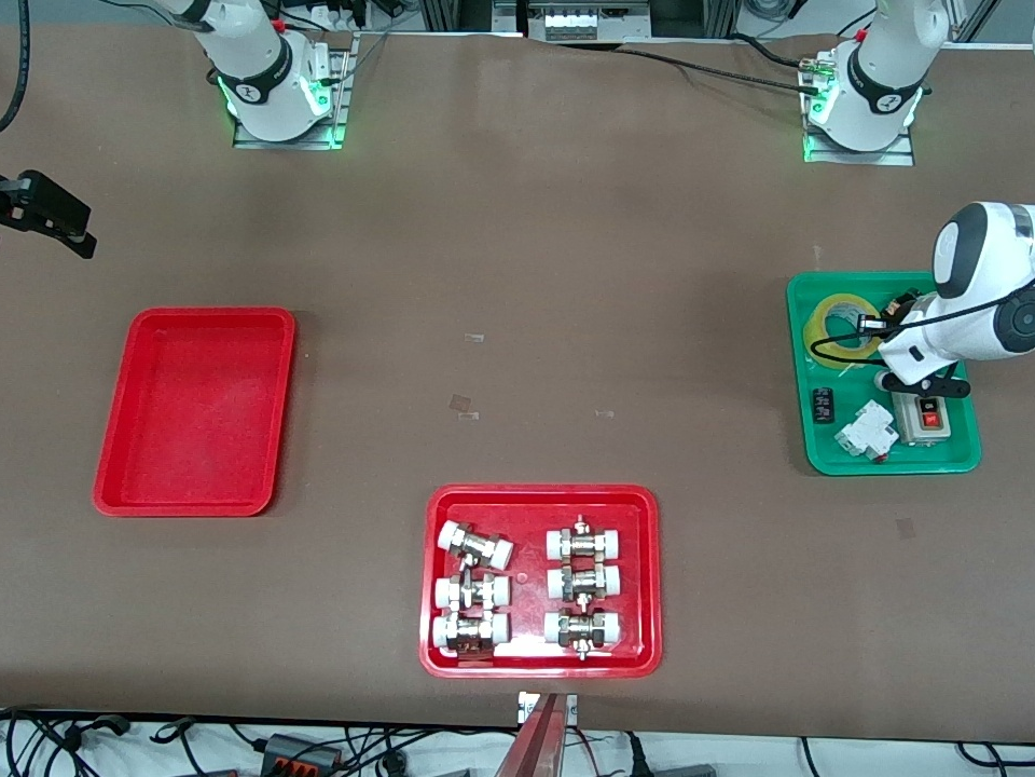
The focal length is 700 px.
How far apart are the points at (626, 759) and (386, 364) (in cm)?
67.9
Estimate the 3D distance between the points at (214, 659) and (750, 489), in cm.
81.2
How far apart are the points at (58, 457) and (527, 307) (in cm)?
76.2
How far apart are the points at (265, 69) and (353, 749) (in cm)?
104.7
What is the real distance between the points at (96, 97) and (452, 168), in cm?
67.9
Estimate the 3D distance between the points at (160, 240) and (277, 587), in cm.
64.0
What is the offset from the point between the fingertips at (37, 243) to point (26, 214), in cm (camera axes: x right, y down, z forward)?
3.9, -1.1, -6.5
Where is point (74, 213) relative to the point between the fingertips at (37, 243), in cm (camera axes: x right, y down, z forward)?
7.0, -1.6, -5.0
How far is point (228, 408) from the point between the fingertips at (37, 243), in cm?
48.1
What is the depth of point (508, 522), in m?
1.049
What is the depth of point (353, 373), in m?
1.128
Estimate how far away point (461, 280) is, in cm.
118.5
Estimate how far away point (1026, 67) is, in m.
1.320
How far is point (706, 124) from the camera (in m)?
1.283
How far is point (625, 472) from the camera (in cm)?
107.8
